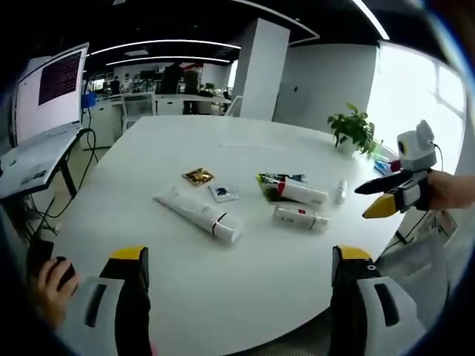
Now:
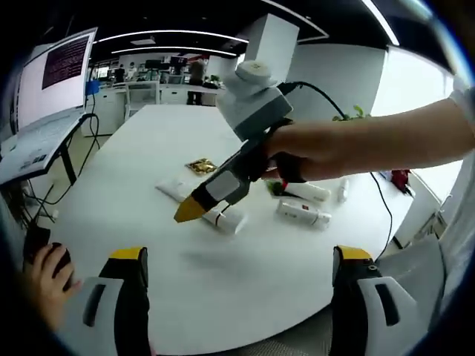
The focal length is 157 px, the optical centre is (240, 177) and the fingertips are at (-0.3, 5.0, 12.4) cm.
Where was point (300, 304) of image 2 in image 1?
[300, 307]
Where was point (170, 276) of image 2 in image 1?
[170, 283]
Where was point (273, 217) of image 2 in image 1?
[270, 223]
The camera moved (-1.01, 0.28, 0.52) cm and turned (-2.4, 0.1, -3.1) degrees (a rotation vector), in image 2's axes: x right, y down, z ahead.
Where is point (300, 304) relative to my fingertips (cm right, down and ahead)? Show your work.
Same point in image 1: (300, 307)
Lens distortion: too large to triangulate
Depth ~ 15.5 cm
Right of the camera ~ 8.4 cm
Down from the camera ~ 17.9 cm
From the fingertips = (right, down, depth) - fingertips = (8.4, 17.9, 15.5) - (-0.3, 5.0, 12.4) = (8.7, 12.9, 3.1) cm
Between the fingers? no
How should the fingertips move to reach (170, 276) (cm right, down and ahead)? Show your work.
Same point in image 1: (170, 283)
Lens distortion: too large to triangulate
Depth ~ 16.1 cm
Right of the camera ~ -9.2 cm
Down from the camera ~ 12.9 cm
From the fingertips = (right, down, depth) - fingertips = (-9.2, 12.9, 16.1) - (-0.3, 5.0, 12.4) = (-8.9, 7.9, 3.7) cm
Between the fingers? no
